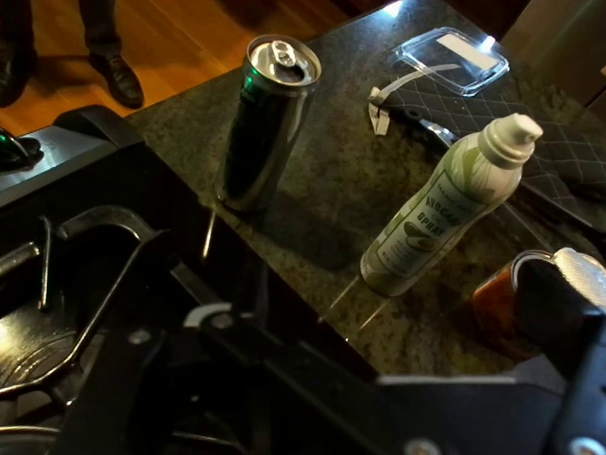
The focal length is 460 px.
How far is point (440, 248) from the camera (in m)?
0.366
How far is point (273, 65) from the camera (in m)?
0.323
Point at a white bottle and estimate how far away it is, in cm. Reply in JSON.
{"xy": [432, 221], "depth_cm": 34.8}
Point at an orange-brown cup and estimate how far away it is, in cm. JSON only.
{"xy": [495, 297], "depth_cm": 44.0}
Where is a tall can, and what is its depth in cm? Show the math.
Location: (268, 126)
Edges: (234, 117), (298, 136)
Apparent span = √((298 - 234)² + (136 - 117)²) = 67 px
Actual span ≈ 5.3 cm
Depth = focal length × actual span / apparent span = 460 × 5.3 / 67 = 36.4 cm
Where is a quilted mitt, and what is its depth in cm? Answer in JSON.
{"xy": [557, 146], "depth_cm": 62.4}
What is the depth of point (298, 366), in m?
0.092
